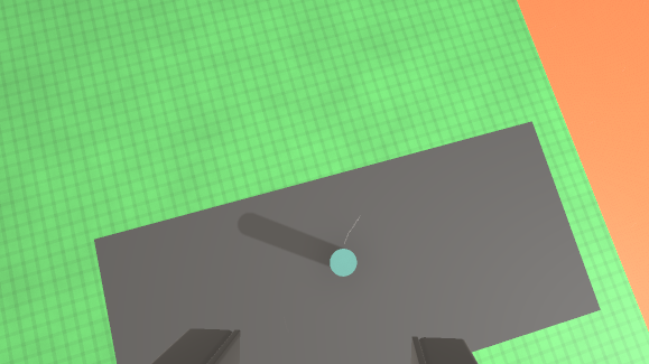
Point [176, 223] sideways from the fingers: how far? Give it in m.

Should be 0.178 m left.

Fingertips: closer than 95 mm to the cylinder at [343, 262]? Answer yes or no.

no

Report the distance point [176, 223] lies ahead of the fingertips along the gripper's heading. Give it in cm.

That'd be 27.8 cm.

